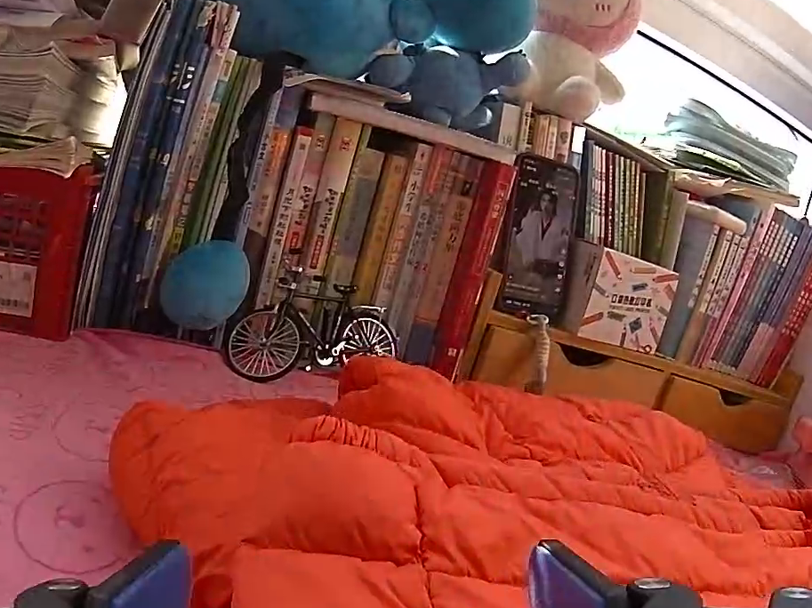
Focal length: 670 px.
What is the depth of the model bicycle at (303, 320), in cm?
59.0
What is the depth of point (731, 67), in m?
0.759
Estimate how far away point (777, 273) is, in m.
0.729
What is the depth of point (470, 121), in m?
0.600
